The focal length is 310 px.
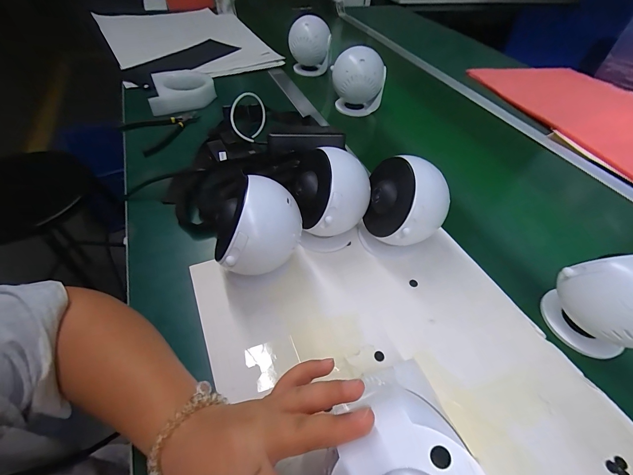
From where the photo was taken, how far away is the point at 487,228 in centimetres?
131.1

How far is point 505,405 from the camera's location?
29.8 centimetres

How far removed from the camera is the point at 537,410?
11.56 inches

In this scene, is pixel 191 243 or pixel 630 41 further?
pixel 630 41

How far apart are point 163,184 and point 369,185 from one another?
0.32 m

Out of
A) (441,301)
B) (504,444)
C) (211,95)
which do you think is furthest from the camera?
(211,95)

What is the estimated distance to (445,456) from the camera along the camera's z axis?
0.512ft

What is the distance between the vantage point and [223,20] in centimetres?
110.2

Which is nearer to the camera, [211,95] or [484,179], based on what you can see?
[211,95]

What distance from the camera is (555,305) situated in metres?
0.38

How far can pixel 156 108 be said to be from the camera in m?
0.63

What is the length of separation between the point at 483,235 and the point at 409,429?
134.5cm

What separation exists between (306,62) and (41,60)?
2.287ft

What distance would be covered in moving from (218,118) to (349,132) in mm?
952

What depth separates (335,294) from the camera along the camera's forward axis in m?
0.37

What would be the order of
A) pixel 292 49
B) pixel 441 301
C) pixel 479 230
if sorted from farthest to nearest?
pixel 479 230 → pixel 292 49 → pixel 441 301

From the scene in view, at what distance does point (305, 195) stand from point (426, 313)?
19.6cm

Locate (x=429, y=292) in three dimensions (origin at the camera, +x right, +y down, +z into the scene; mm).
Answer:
(138, 67, 373)

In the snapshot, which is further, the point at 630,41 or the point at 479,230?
the point at 479,230

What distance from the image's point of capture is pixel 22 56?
0.79m

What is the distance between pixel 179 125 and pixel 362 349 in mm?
535

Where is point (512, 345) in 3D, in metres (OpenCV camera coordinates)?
(0.210, 0.115, 0.327)

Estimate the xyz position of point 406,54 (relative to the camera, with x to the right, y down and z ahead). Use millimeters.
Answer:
(303, -614, 1025)
